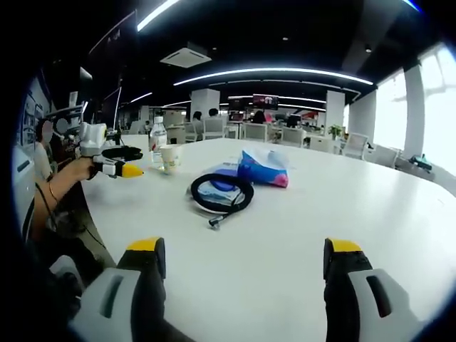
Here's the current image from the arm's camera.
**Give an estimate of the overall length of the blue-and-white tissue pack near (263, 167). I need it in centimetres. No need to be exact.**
13 centimetres

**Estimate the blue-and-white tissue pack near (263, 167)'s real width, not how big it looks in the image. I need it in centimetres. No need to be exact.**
9 centimetres

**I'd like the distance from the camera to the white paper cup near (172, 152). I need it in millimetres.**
418 millimetres

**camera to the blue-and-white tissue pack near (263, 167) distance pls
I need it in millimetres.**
383 millimetres

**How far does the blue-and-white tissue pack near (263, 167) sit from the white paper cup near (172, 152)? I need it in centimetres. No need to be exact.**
27 centimetres

